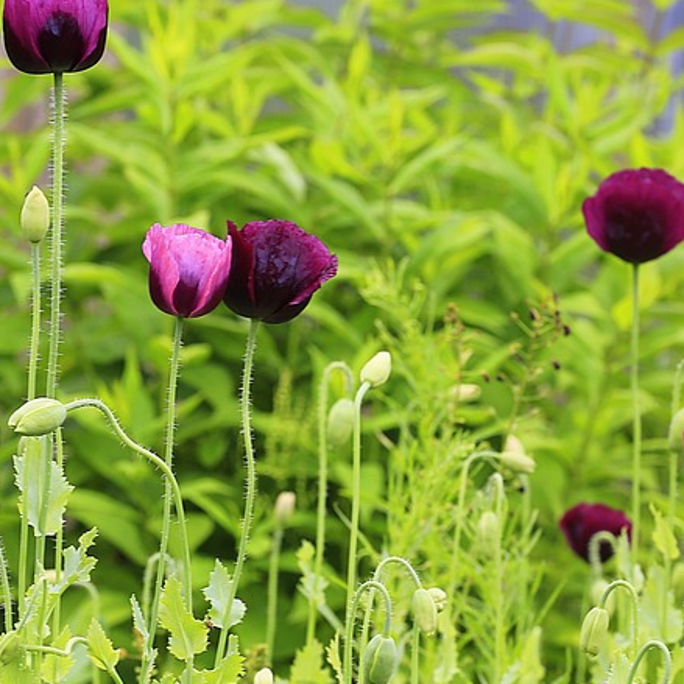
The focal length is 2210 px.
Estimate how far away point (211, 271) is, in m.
1.077
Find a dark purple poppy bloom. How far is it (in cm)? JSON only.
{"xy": [53, 16], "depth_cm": 108.6}
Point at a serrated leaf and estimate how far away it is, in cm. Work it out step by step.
Location: (181, 624)
Endpoints: (165, 581), (193, 655)
Size in pixels = √((193 - 165)² + (655 - 581)²) = 79 px
Actual size ≈ 3.8 cm
Depth = focal length · actual size / size in pixels = 2210 · 3.8 / 79 = 106.3 cm
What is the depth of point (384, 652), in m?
1.093
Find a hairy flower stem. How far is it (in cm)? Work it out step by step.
Location: (250, 480)
Endpoints: (215, 664), (256, 321)
Size in pixels = √((256 - 215)² + (664 - 321)²) = 345 px
Actual size ≈ 16.8 cm
Depth = focal length · actual size / size in pixels = 2210 · 16.8 / 345 = 107.6 cm
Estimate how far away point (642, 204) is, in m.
1.329
